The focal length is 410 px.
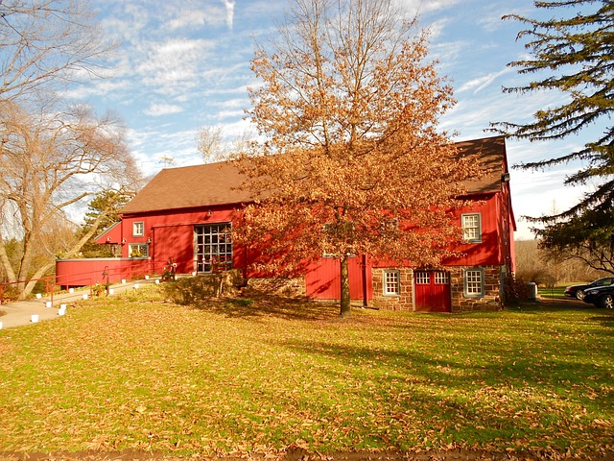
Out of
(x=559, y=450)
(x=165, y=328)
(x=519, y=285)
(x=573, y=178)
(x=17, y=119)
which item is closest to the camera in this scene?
(x=559, y=450)

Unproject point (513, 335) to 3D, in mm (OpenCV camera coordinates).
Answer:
(6485, 3295, 12992)

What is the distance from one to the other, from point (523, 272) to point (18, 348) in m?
41.2

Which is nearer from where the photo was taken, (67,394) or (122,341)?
(67,394)

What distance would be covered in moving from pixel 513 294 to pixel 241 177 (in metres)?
17.9

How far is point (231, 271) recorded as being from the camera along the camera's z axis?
77.3 ft

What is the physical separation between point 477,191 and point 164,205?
18.8m

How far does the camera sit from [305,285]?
23188mm

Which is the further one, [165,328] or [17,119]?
[165,328]

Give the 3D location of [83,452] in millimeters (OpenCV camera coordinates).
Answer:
(-2954, 2941, 5484)

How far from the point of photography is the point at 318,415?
6453 mm

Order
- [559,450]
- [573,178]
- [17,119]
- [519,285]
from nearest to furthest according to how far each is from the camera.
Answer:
[559,450]
[17,119]
[573,178]
[519,285]

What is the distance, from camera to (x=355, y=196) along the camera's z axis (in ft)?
44.5

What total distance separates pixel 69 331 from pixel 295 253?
764 centimetres

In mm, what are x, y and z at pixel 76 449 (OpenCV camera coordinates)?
(-3088, 2934, 5543)

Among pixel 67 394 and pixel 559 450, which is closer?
pixel 559 450

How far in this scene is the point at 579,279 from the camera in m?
50.4

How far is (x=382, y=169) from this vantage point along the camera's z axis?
1391cm

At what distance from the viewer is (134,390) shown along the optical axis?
7.66 m

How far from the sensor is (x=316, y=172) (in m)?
14.0

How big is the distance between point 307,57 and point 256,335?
36.3 ft

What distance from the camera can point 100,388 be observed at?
25.4 ft

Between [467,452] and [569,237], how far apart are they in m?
18.6
